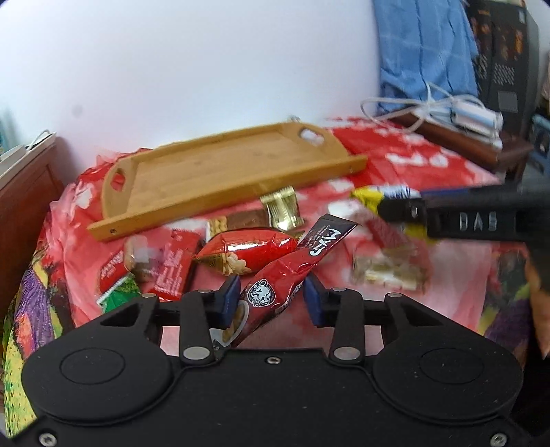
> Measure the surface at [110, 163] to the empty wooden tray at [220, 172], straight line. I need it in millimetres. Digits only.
374
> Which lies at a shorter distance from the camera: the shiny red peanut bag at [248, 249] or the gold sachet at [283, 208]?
shiny red peanut bag
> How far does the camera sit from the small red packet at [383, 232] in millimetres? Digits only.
254
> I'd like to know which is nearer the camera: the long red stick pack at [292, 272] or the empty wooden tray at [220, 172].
long red stick pack
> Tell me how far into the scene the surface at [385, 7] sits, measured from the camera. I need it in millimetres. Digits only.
539
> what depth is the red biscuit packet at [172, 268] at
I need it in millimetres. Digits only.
219
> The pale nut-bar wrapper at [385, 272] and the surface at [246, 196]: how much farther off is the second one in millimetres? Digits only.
111
